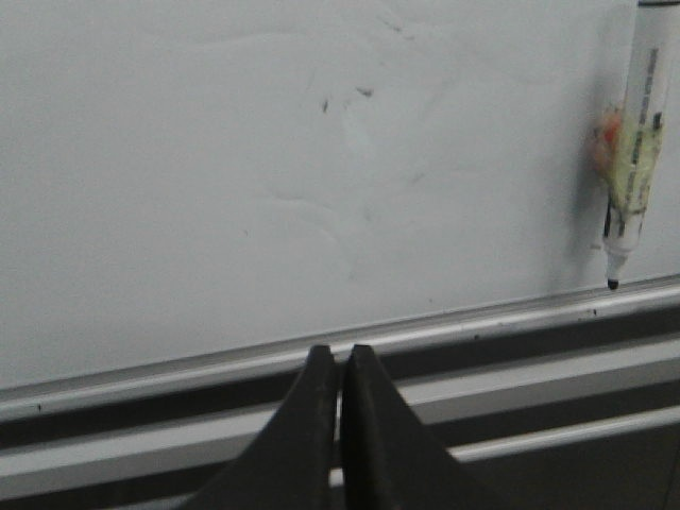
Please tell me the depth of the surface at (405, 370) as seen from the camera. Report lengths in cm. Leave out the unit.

29.0

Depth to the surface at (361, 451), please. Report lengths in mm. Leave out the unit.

77

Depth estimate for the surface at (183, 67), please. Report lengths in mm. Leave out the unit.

202

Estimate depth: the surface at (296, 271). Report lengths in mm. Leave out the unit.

248

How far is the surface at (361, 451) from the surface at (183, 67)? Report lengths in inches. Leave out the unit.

6.7

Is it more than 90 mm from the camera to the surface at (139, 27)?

yes

